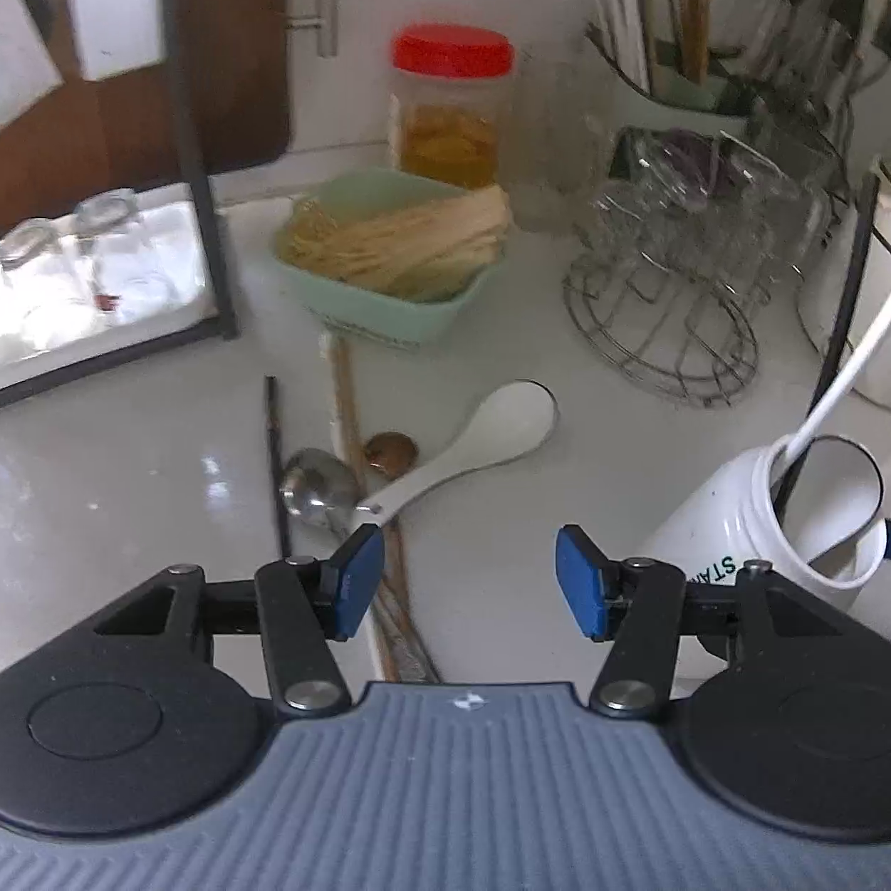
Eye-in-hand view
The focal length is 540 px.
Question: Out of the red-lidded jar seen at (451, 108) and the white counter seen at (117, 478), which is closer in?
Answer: The white counter

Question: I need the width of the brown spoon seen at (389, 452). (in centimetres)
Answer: 2.8 cm

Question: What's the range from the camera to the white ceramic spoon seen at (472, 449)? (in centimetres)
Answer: 30.9 cm

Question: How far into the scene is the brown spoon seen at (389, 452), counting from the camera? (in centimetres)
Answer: 30.1 cm

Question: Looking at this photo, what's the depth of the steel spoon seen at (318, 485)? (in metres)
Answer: 0.282 m

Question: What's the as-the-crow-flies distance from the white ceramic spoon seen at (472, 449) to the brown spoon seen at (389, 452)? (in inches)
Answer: 1.9 in

